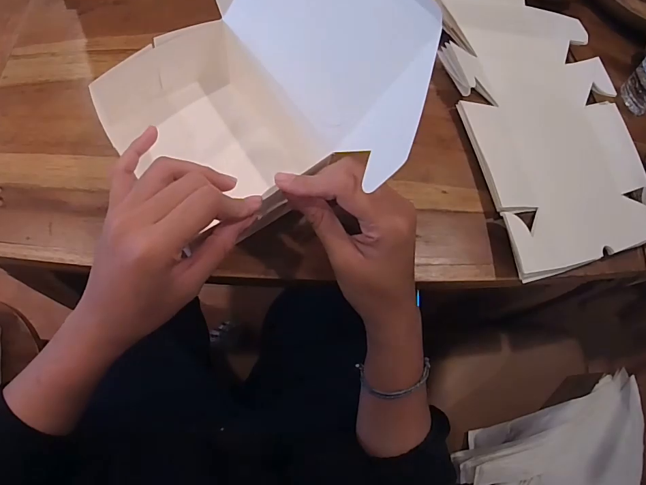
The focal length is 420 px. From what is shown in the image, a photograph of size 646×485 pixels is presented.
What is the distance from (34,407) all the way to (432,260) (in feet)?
1.13

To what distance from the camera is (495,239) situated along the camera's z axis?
38.3 cm

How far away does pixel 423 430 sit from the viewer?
1.156ft

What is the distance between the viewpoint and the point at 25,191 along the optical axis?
0.31 meters

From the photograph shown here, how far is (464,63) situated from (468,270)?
8.55 inches

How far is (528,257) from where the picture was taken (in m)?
0.36

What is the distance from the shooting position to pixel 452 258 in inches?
14.58

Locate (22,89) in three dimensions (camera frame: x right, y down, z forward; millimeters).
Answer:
(-317, -164, 343)

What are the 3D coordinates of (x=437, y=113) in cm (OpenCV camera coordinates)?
(12.7, -12.8, 41.7)

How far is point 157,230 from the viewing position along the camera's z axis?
218 mm

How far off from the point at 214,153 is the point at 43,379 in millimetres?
240

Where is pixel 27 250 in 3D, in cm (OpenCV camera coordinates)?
(-25.3, 1.3, 29.8)

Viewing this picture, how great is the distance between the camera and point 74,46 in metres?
0.37

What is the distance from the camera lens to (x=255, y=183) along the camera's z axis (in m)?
0.35

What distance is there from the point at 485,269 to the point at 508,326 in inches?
12.67

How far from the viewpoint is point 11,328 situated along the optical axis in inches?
20.26
